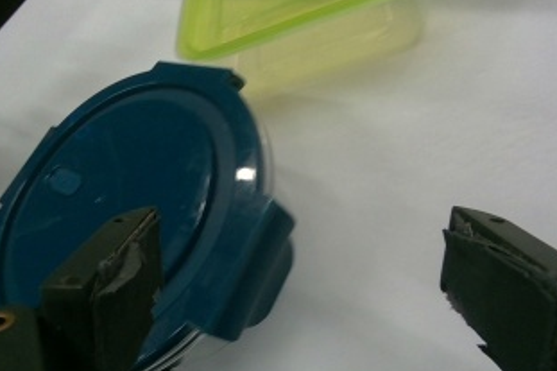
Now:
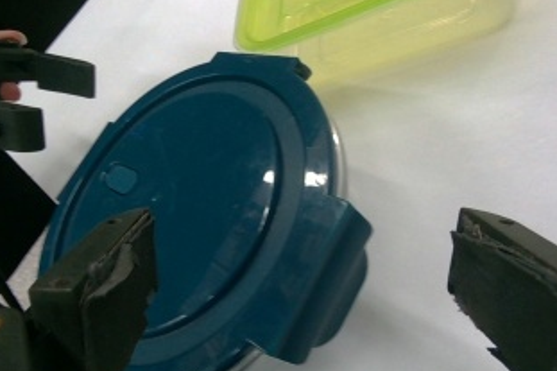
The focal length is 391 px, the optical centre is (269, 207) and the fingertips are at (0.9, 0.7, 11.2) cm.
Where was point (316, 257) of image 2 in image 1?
[245, 247]
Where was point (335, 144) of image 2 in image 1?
[264, 148]
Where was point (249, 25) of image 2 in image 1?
[190, 35]
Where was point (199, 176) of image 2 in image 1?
[142, 178]
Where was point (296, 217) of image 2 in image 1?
[228, 213]
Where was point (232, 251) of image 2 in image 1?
[176, 245]
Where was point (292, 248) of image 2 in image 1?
[225, 239]
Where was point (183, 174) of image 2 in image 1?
[126, 176]
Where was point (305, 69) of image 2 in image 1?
[240, 79]
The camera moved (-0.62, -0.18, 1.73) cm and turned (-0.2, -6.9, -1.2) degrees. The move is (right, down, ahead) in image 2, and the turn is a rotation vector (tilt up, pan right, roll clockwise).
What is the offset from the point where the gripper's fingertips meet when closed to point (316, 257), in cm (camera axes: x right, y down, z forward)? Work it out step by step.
Match in image 1: (245, 247)
Lens distortion: small
Without the rotation = (245, 247) rotated by (0.2, 6.9, 1.2) degrees = (291, 246)
Shift in x = 291 - 316 = -25 px
Pixels from centre = 291 - 269 = 22 px
Depth = (focal length * move right - pixels from centre * move ahead) / shift = (391 * (-0.62) - 22 * 1.73) / (-25) = (-242.42 - 38.06) / (-25) = -280.48 / (-25) = 11.2 cm
Right of the camera = (x - centre x) * depth / focal length = (316 - 269) * 11.2 / 391 = 1.3 cm
Down from the camera = (y - centre y) * depth / focal length = (257 - 207) * 11.2 / 391 = 1.4 cm
Offset = (right, down, depth) - fingertips = (1.3, 1.4, 11.2) - (0.9, 0.7, 11.2) = (0.4, 0.7, 0.0) cm
Between the fingers? yes
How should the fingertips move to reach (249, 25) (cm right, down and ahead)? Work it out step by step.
Match in image 1: (190, 35)
Lens distortion: small
Without the rotation = (190, 35) rotated by (0.2, 6.9, 1.2) degrees = (242, 35)
Shift in y = 35 - 25 = 10 px
Pixels from centre = 35 - 207 = -172 px
Depth = (focal length * move down - pixels from centre * move ahead) / shift = (391 * (-0.18) - (-172) * 1.73) / 10 = (-70.38 - (-297.56)) / 10 = 227.18 / 10 = 22.7 cm
Right of the camera = (x - centre x) * depth / focal length = (249 - 269) * 22.7 / 391 = -1.2 cm
Down from the camera = (y - centre y) * depth / focal length = (25 - 207) * 22.7 / 391 = -10.6 cm
Offset = (right, down, depth) - fingertips = (-1.2, -10.6, 22.7) - (0.9, 0.7, 11.2) = (-2.1, -11.3, 11.5) cm
Between the fingers? no
